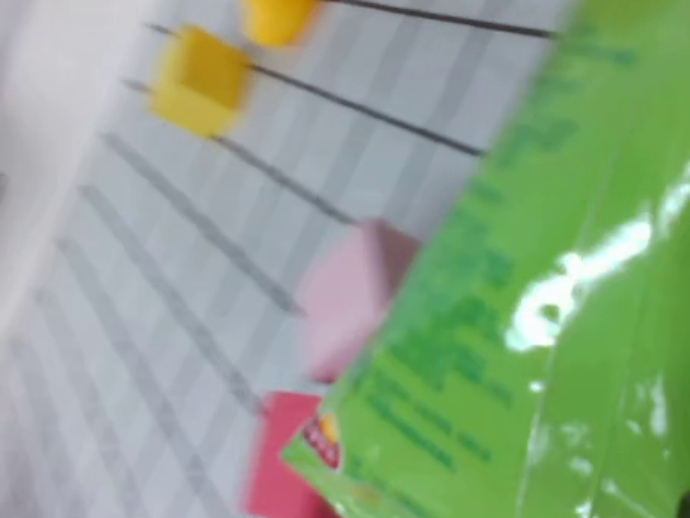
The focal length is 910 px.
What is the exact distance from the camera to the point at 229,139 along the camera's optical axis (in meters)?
0.423

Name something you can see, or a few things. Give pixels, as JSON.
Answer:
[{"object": "bag", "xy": [630, 282]}]

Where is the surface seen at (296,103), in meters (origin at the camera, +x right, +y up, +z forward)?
(-0.020, 0.063, 0.375)

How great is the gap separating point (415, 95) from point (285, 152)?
8.2cm

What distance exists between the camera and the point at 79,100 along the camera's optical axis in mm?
753

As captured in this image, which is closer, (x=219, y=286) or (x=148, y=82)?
(x=219, y=286)

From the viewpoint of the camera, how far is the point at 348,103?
338 millimetres

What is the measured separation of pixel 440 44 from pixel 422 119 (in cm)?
2.6

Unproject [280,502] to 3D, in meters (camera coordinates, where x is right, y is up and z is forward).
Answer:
(-0.016, -0.060, 0.224)

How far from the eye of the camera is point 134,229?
51.5cm

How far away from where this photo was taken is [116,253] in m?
0.531

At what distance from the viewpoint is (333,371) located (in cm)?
24.1

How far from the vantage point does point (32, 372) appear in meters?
0.597

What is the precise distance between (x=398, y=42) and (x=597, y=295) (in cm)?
22.1

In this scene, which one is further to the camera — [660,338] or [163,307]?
[163,307]

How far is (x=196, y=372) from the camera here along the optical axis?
0.383 metres

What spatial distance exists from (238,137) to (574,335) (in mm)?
313

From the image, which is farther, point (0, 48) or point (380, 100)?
point (0, 48)
